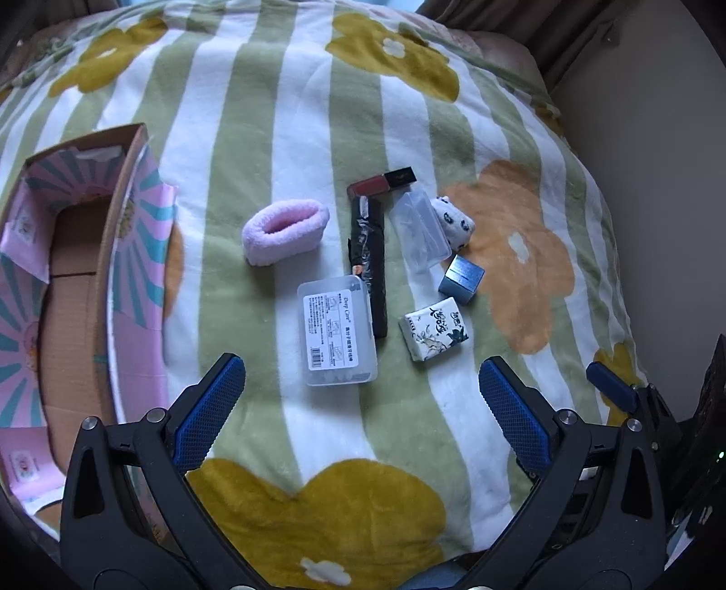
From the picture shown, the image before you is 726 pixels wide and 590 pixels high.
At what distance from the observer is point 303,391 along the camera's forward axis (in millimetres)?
229

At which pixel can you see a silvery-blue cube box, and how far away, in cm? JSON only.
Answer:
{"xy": [462, 278], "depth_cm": 28.6}

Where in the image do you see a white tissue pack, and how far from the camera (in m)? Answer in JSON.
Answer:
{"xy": [434, 328], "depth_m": 0.262}

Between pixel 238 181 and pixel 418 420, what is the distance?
30.2 centimetres

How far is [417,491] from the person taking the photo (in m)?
0.187

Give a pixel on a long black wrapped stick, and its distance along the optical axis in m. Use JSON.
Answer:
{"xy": [372, 268], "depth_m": 0.274}

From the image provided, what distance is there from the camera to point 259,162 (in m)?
0.280

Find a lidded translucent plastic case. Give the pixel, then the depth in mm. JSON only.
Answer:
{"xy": [338, 335], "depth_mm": 215}

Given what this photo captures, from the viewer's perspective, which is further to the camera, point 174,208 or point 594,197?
point 594,197

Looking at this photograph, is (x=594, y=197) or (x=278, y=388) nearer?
(x=278, y=388)

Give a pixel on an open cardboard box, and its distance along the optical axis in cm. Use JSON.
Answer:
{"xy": [132, 254], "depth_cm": 15.5}

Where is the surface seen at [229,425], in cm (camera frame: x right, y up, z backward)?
(-11.5, -12.6, -19.5)

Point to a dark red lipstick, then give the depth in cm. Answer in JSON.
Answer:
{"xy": [381, 183], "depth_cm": 30.5}

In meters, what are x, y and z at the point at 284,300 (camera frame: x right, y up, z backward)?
(-0.072, -0.021, -0.248)

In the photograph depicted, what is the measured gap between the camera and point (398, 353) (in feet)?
0.877

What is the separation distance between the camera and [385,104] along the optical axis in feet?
1.071

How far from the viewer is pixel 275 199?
27.6 cm

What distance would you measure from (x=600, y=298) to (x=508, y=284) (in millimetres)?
266

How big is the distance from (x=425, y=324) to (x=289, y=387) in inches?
5.49

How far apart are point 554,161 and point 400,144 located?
292mm

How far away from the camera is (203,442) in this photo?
68mm

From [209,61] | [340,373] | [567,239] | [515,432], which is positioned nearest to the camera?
[515,432]

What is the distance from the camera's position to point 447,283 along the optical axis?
0.964ft
